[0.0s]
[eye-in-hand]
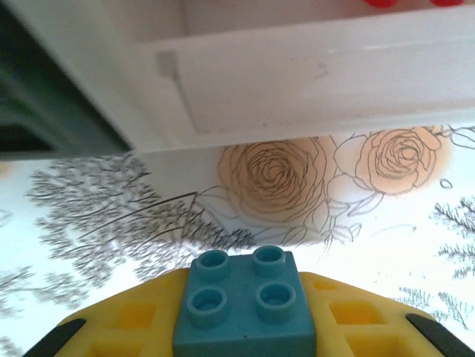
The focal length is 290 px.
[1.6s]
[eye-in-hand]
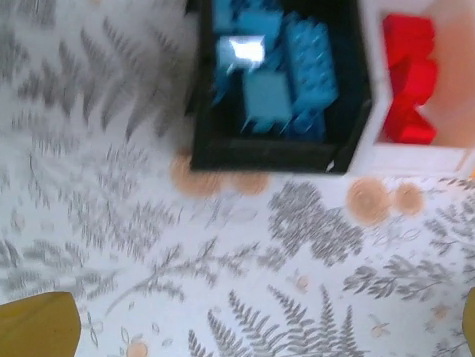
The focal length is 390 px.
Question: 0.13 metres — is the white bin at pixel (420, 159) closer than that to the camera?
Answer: No.

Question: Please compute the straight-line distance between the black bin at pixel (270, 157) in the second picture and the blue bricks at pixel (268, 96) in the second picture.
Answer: 0.043 metres.

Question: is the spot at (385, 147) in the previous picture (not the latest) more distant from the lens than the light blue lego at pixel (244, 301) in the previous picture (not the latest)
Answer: Yes.

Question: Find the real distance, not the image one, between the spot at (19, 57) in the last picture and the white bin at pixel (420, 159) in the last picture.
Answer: 0.313 metres.

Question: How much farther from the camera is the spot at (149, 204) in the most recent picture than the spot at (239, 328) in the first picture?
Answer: 0.220 metres.

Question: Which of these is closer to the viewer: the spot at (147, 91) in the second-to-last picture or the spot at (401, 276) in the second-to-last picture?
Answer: The spot at (147, 91) in the second-to-last picture.

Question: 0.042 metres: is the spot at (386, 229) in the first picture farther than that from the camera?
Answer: Yes.

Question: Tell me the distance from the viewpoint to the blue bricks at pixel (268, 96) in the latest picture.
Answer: 0.274 metres.

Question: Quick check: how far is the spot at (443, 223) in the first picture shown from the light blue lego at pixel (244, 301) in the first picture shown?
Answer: 0.081 metres.

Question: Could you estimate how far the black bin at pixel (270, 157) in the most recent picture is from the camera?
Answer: 0.274 metres.

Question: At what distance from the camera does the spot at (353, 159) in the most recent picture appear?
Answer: 0.287 metres.

